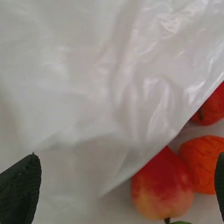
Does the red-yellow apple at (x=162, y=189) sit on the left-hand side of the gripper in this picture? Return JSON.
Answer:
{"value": false}
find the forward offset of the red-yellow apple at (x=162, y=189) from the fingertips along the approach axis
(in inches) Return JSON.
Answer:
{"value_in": 2.7}
